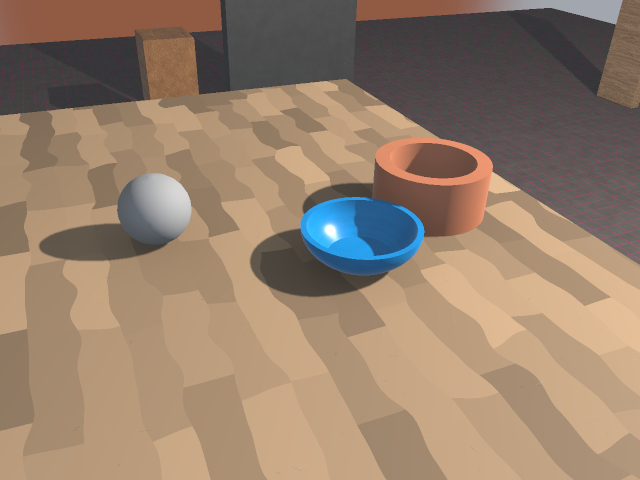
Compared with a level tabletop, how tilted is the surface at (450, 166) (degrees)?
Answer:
90°.
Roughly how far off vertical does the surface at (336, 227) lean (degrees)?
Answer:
45°.
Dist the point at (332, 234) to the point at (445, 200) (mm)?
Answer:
96 millimetres.
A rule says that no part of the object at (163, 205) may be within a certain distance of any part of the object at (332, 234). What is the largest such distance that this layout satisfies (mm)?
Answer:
89 millimetres.
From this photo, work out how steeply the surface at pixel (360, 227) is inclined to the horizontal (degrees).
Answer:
42°.
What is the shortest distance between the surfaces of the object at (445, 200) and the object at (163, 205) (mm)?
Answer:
160 millimetres.
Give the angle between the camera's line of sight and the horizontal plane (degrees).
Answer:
32°.
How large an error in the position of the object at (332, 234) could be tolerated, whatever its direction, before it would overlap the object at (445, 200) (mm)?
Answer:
10 millimetres.
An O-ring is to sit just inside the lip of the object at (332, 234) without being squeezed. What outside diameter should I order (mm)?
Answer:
85 millimetres.
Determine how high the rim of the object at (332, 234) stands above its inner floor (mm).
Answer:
25 millimetres.
